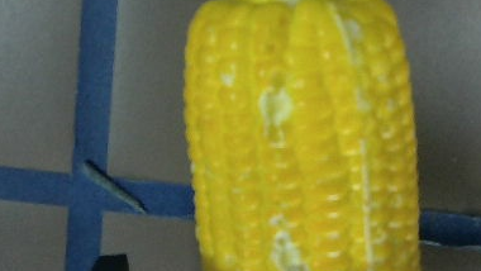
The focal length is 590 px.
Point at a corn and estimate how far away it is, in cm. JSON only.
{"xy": [299, 109], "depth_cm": 12.6}
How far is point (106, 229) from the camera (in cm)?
18.2
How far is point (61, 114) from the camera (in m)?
0.178
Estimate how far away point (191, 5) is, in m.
0.171
